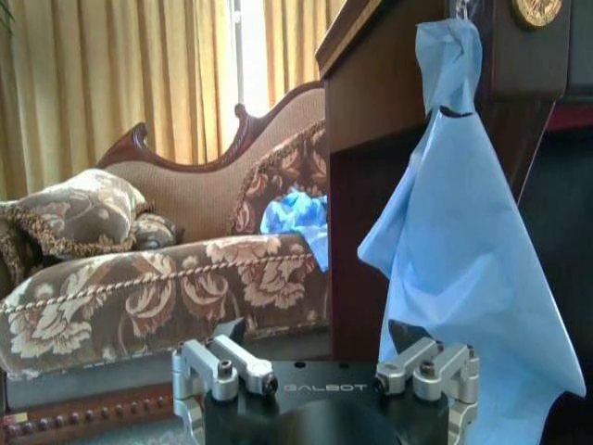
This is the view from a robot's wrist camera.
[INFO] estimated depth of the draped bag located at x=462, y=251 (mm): 276
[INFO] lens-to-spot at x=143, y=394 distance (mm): 927
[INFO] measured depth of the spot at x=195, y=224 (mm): 1653
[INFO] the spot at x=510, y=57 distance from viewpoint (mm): 245
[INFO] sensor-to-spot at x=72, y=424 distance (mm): 886
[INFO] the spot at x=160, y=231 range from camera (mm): 1419
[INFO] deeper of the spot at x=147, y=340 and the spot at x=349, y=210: spot at x=147, y=340
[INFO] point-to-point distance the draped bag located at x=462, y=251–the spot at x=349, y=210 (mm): 349
